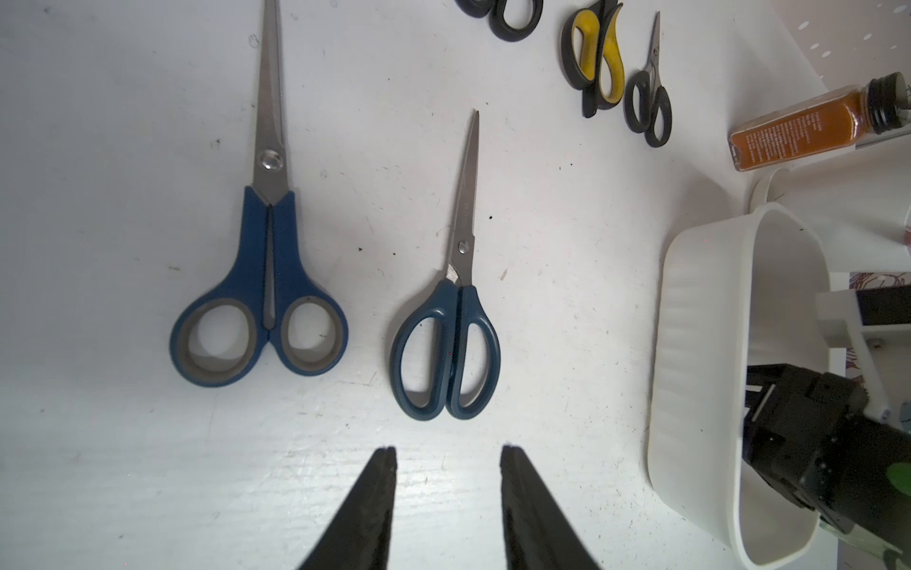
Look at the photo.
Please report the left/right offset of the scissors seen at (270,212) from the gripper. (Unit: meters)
Left by 0.081 meters
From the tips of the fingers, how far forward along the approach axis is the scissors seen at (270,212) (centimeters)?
7.8 centimeters
